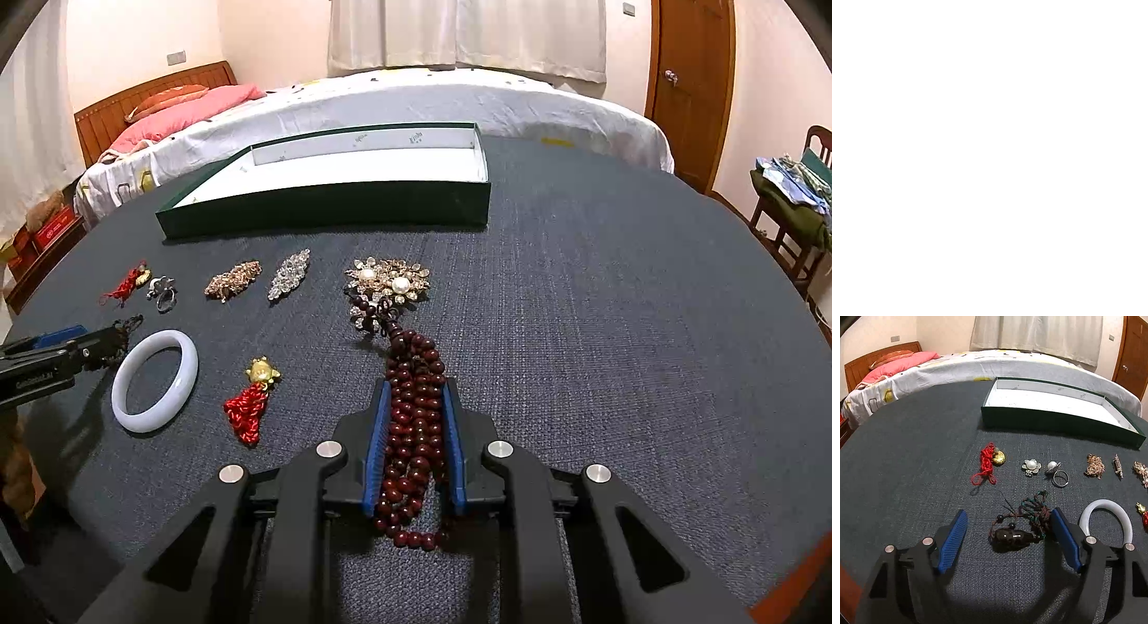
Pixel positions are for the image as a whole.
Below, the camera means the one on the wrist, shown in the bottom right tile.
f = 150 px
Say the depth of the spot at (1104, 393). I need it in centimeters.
45.2 cm
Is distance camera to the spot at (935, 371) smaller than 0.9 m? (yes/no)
Yes
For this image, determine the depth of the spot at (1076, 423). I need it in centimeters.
19.0 cm
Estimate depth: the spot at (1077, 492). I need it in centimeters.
13.8 cm
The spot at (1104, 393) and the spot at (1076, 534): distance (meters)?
0.711 m
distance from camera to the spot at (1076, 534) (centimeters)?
7.1 cm
